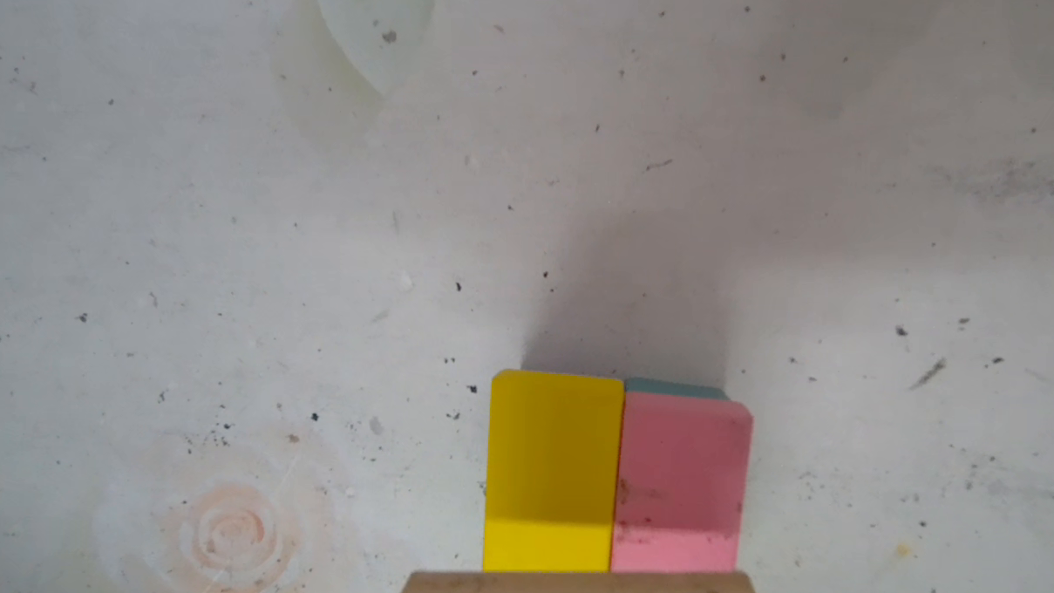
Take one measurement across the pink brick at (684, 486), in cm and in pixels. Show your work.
True size ≈ 2.8 cm
Edge pixels: (617, 480), (744, 493)
Apparent size = √((744 - 617)² + (493 - 480)²) = 128 px
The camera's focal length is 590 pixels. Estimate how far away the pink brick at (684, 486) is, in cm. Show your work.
Distance from the camera = focal length × true size / apparent size = 590 × 2.8 / 128 = 12.9 cm
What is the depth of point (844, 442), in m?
0.172
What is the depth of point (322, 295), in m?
0.178
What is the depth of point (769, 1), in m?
0.155
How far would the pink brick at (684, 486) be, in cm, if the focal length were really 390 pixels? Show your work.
Distance from the camera = focal length × true size / apparent size = 390 × 2.8 / 128 = 8.5 cm
